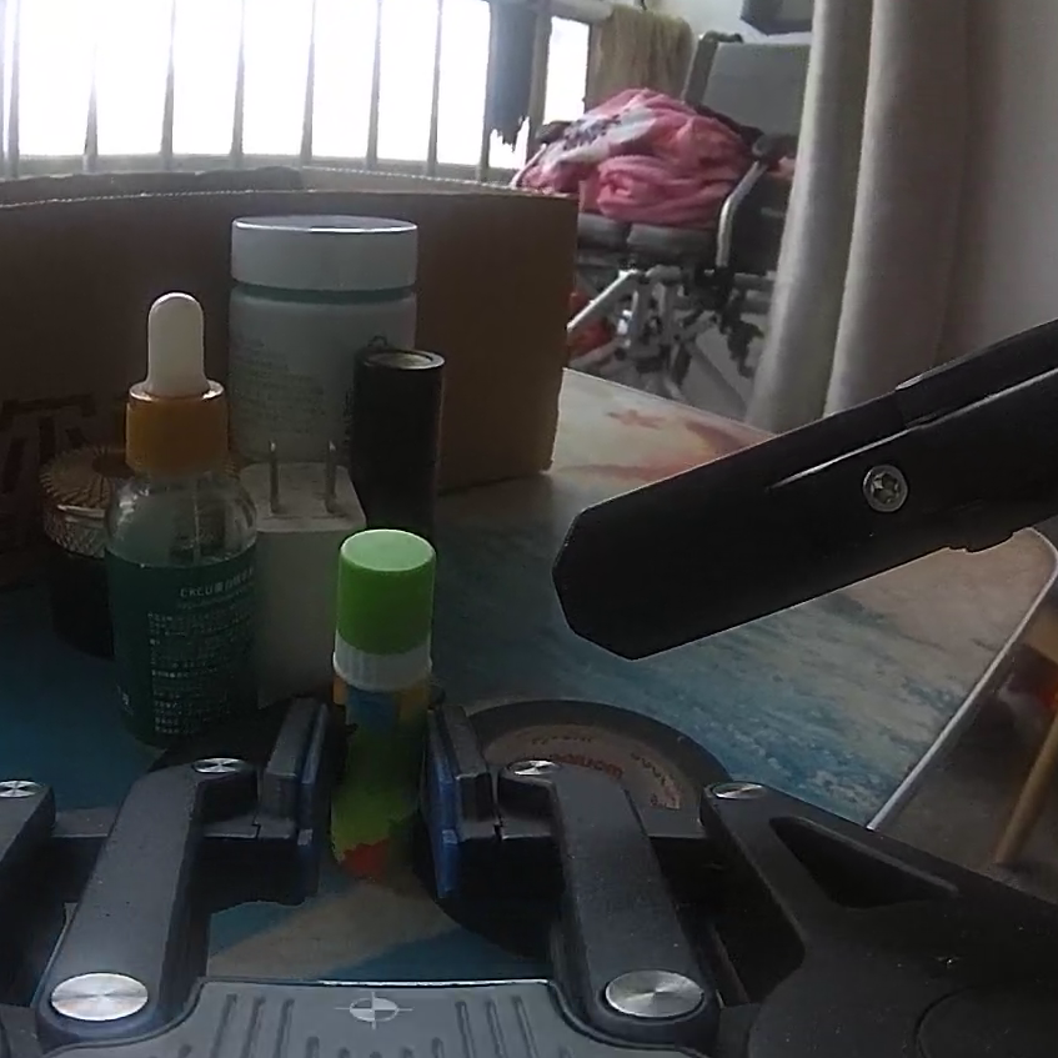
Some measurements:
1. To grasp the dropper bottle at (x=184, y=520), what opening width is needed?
1.2 in
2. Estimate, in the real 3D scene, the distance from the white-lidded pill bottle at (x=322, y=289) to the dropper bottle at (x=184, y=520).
3.2 in
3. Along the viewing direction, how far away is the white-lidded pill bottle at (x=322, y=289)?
9.3 in
